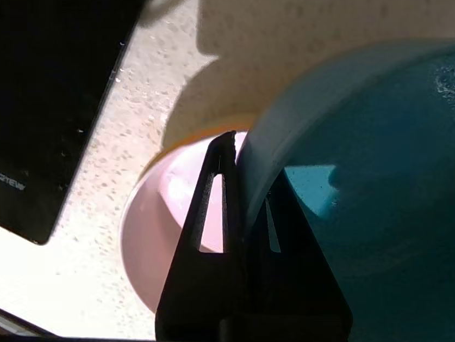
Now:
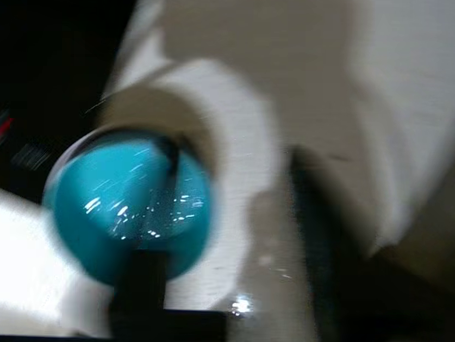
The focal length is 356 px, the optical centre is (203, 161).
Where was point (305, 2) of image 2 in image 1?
[413, 0]
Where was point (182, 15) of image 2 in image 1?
[210, 10]
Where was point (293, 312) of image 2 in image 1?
out of view
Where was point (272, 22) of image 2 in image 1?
[350, 29]
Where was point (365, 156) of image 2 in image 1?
hidden
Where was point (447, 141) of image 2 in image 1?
out of view
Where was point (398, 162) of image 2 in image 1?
out of view
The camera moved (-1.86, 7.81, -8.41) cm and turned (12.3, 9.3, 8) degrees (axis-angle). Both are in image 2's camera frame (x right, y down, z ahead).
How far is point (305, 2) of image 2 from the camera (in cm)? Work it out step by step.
Same point in image 1: (413, 0)
Lens distortion: small
With the camera's turn undone = (413, 0) rotated by (-12.3, -9.3, -8) degrees = (314, 73)
Shift in y = 73 - 2 = 71 px
Pixels from centre = 73 - 161 = -88 px
Depth = (focal length · move down - pixels from centre · move ahead) / shift = (356 · 7.81 - (-88) · (-8.41)) / 71 = (2780.36 - 740.08) / 71 = 2040.28 / 71 = 28.7 cm
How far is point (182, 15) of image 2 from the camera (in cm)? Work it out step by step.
Same point in image 1: (210, 10)
Lens distortion: small
With the camera's turn undone = (210, 10) rotated by (-12.3, -9.3, -8) degrees = (138, 97)
Shift in y = 97 - 15 = 82 px
Pixels from centre = 97 - 161 = -64 px
Depth = (focal length · move down - pixels from centre · move ahead) / shift = (356 · 7.81 - (-64) · (-8.41)) / 82 = (2780.36 - 538.24) / 82 = 2242.12 / 82 = 27.3 cm
